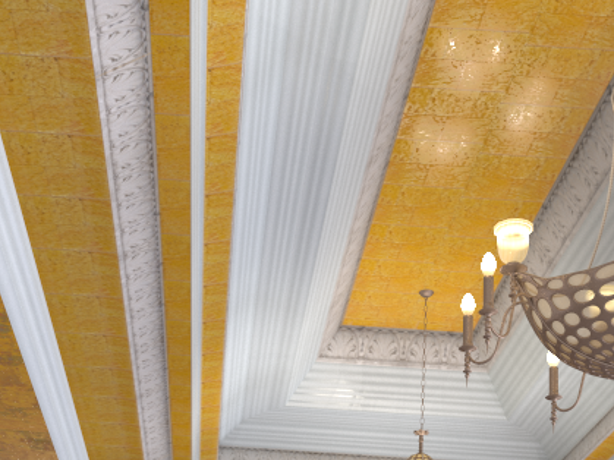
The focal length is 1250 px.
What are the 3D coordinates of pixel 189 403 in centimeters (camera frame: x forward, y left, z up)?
(721, 66, -97)

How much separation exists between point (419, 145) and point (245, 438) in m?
3.13

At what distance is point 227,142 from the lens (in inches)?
204

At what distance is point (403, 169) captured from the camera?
697cm

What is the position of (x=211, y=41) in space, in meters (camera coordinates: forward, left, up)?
(4.58, 0.33, 0.61)

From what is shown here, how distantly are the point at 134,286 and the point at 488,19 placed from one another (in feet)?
6.17

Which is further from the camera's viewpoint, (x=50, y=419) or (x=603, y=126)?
(x=603, y=126)

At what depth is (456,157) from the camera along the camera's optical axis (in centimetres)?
686

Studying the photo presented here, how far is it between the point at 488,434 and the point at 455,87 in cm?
352

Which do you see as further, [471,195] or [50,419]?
[471,195]

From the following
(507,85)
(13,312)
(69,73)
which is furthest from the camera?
(507,85)

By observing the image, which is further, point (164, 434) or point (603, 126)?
point (164, 434)

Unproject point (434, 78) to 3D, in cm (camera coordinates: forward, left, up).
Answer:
(626, -57, 66)

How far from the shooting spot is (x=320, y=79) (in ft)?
17.8

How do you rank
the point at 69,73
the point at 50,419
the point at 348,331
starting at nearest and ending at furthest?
the point at 69,73 → the point at 50,419 → the point at 348,331

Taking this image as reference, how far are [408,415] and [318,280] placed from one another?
80.8 inches

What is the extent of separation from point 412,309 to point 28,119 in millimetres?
4449

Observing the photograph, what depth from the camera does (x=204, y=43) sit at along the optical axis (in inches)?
180

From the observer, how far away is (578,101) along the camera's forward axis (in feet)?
21.0

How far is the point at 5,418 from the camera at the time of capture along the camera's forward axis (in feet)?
18.2

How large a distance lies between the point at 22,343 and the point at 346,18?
1.70 metres

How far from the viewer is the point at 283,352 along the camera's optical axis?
794cm

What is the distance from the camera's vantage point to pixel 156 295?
5882 millimetres
